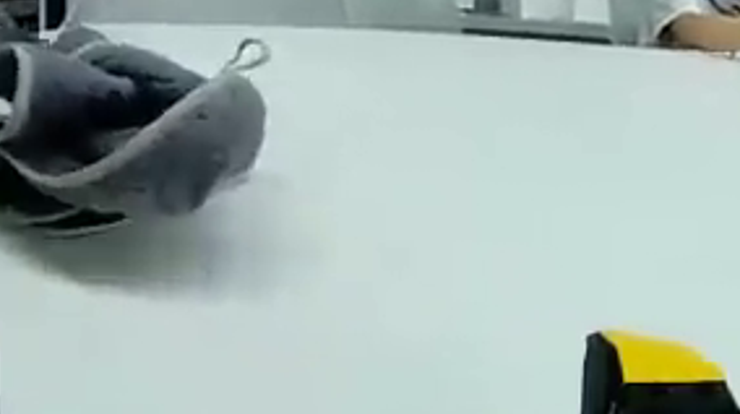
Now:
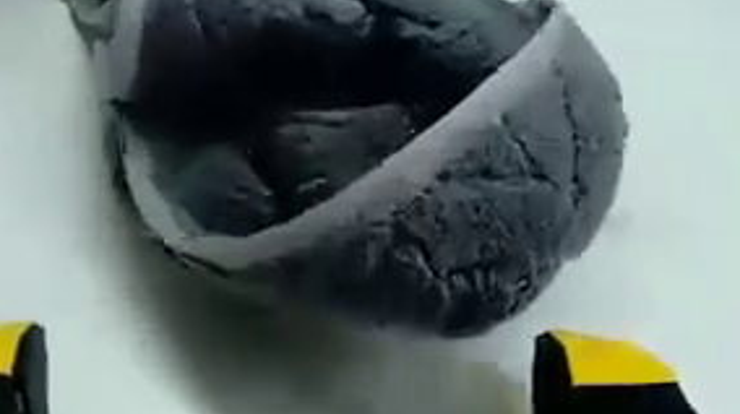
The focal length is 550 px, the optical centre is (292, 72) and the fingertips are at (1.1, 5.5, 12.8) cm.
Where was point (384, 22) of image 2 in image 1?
[144, 89]
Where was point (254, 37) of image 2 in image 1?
[82, 105]
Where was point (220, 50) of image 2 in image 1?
[60, 102]
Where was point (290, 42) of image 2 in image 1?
[100, 108]
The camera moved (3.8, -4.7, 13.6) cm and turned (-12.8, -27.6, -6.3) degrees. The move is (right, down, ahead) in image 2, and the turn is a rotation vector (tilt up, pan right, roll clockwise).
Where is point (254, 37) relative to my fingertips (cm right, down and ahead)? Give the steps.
Match in image 1: (82, 105)
Lens distortion: too large to triangulate
Depth ≈ 15.3 cm
Right of the camera = (x − centre x) × depth ÷ focal length = (254 − 292) × 15.3 ÷ 550 = -1.1 cm
Down from the camera = (y − centre y) × depth ÷ focal length = (37 − 72) × 15.3 ÷ 550 = -1.0 cm
Offset = (right, down, depth) − fingertips = (-1.1, -1.0, 15.3) − (1.1, 5.5, 12.8) = (-2.2, -6.5, 2.5) cm
Would the fingertips close on that exact spot? no
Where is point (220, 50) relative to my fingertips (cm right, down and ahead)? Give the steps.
Match in image 1: (60, 102)
Lens distortion: too large to triangulate
Depth ≈ 15.2 cm
Right of the camera = (x − centre x) × depth ÷ focal length = (220 − 292) × 15.2 ÷ 550 = -2.0 cm
Down from the camera = (y − centre y) × depth ÷ focal length = (50 − 72) × 15.2 ÷ 550 = -0.6 cm
Offset = (right, down, depth) − fingertips = (-2.0, -0.6, 15.2) − (1.1, 5.5, 12.8) = (-3.1, -6.1, 2.4) cm
Would the fingertips close on that exact spot? no
